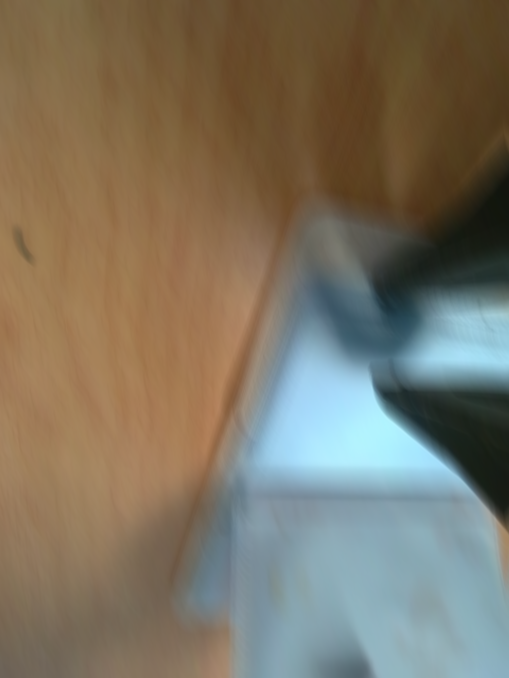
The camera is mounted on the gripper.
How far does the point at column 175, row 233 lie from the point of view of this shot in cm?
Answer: 8.2 cm.
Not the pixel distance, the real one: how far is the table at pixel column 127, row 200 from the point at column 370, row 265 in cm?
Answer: 5.1 cm.
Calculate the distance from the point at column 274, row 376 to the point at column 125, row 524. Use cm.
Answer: 7.1 cm.
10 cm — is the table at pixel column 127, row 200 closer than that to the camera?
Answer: Yes.
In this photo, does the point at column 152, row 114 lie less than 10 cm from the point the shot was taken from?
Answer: Yes.
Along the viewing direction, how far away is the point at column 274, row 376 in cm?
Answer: 10.2 cm.
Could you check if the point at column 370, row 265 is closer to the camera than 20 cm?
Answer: Yes.
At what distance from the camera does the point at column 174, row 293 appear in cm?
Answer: 8.9 cm.
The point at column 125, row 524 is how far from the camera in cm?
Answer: 12.9 cm.
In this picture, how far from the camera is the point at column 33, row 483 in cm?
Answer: 11.1 cm.
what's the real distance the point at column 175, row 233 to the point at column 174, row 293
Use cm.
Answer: 1.3 cm.
